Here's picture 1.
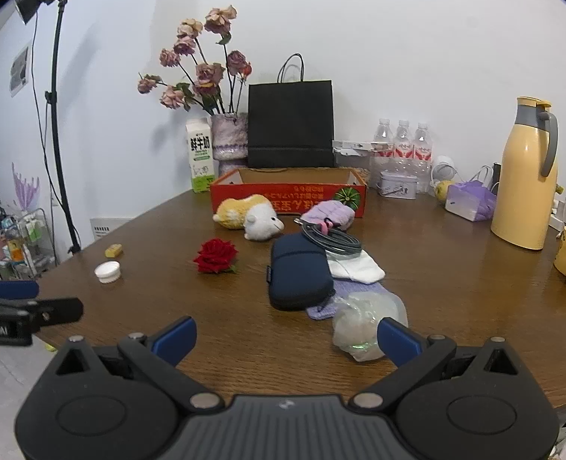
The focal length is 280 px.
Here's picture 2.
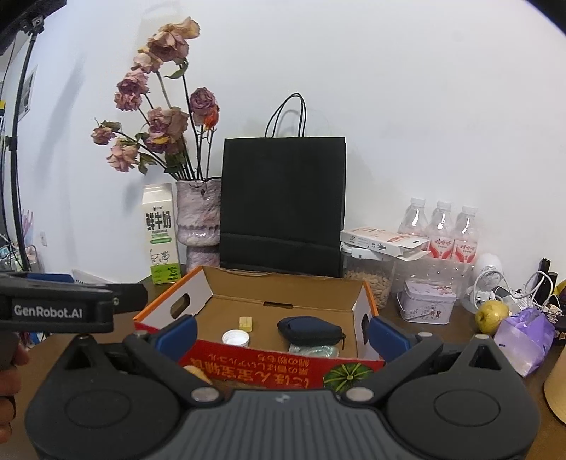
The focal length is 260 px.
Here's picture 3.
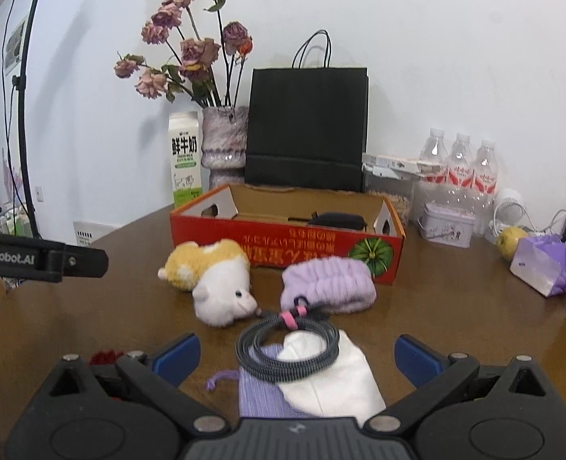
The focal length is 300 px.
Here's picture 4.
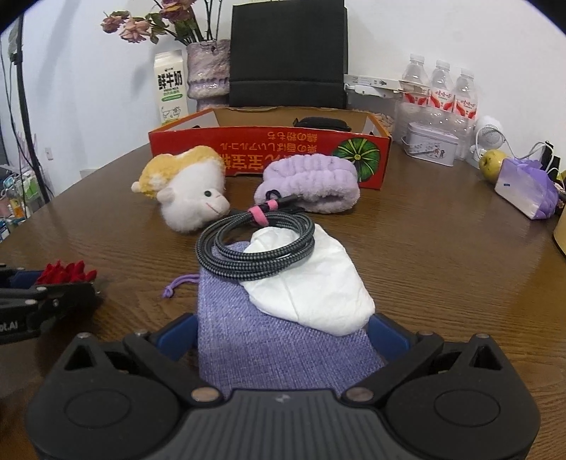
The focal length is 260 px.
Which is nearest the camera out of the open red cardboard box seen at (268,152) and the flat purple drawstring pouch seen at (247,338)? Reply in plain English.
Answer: Of the flat purple drawstring pouch seen at (247,338) and the open red cardboard box seen at (268,152), the one nearer the lens is the flat purple drawstring pouch.
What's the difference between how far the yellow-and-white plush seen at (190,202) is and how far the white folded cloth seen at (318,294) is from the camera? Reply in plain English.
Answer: Relative to the white folded cloth seen at (318,294), the yellow-and-white plush seen at (190,202) is further back by 64 mm.
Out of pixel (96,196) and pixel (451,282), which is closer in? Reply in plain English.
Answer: Looking at pixel (96,196) and pixel (451,282), what sits nearer the lens is pixel (451,282).
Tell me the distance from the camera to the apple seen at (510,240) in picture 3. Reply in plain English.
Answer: From where the picture was taken, the apple seen at (510,240) in picture 3 is about 436 mm away.
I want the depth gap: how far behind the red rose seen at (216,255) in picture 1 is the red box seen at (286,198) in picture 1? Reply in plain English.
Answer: With the red rose seen at (216,255) in picture 1 set to zero depth, the red box seen at (286,198) in picture 1 sits at 206 mm.
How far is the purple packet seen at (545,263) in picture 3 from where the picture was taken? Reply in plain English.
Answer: The camera's distance to the purple packet seen at (545,263) in picture 3 comes out to 342 mm.
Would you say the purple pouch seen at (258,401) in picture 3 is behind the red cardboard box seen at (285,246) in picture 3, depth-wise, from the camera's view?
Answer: no
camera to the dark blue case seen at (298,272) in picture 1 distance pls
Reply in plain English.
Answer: The dark blue case seen at (298,272) in picture 1 appears at a camera distance of 306 mm.
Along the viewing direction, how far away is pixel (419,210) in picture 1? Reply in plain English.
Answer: The estimated depth of pixel (419,210) in picture 1 from the camera is 631 mm.
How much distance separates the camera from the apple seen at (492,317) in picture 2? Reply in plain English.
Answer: The apple seen at (492,317) in picture 2 appears at a camera distance of 359 mm.
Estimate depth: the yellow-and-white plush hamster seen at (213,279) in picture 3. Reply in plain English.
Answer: The camera is separated from the yellow-and-white plush hamster seen at (213,279) in picture 3 by 293 mm.
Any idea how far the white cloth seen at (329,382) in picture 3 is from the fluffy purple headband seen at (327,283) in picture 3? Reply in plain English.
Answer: The white cloth seen at (329,382) in picture 3 and the fluffy purple headband seen at (327,283) in picture 3 sit about 116 mm from each other.
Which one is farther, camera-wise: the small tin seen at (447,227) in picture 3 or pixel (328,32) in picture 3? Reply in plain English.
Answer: Ranking the small tin seen at (447,227) in picture 3 and pixel (328,32) in picture 3 by depth, the farther comes out as pixel (328,32) in picture 3.
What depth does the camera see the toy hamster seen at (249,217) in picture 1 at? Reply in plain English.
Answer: The distance from the camera to the toy hamster seen at (249,217) in picture 1 is 445 mm.
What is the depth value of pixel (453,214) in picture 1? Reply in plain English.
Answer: The camera sees pixel (453,214) in picture 1 at a depth of 598 mm.
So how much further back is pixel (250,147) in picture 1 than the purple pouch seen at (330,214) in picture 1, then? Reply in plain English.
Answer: The distance from the camera to pixel (250,147) in picture 1 minus the distance to the purple pouch seen at (330,214) in picture 1 comes out to 342 mm.
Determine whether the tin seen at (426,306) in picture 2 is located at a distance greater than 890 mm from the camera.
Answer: no
